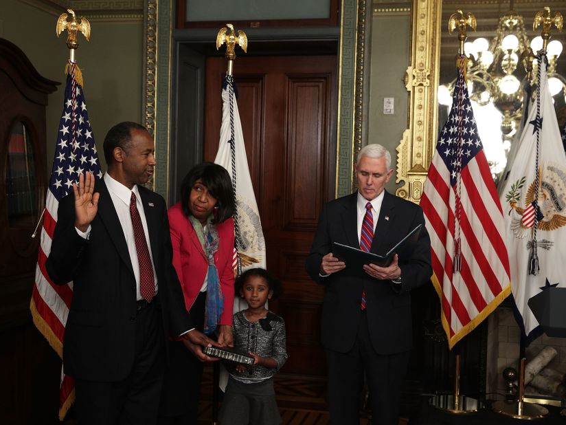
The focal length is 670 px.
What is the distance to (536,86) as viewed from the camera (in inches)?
166

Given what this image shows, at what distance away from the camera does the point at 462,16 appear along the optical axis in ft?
13.2

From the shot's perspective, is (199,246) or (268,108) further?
(268,108)

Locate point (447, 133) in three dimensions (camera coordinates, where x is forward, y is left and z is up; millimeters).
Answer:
(4173, -1029, 492)

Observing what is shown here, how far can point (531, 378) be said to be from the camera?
431cm

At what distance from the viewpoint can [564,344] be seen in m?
4.30

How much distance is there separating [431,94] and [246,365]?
2314 mm

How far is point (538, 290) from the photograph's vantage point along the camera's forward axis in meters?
4.06

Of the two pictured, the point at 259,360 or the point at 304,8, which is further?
the point at 304,8

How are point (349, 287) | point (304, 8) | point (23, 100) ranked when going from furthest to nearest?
point (304, 8)
point (23, 100)
point (349, 287)

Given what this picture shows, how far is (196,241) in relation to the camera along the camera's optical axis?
329 cm

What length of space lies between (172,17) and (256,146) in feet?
3.76

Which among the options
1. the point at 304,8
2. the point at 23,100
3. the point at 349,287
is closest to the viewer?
the point at 349,287

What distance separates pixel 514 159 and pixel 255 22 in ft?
6.80

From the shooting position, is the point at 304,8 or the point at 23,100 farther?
the point at 304,8

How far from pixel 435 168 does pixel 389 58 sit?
0.99m

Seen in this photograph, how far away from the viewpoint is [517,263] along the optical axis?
4.07 meters

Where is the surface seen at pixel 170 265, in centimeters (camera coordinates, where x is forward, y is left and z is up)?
(282, 47, -22)

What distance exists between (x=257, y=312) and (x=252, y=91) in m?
2.14

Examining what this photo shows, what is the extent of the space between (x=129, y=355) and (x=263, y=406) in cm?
114

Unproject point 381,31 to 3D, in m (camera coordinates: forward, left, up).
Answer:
(4.71, -0.70, 1.27)

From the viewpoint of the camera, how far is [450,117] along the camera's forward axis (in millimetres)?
4173

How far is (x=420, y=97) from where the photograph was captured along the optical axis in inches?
182
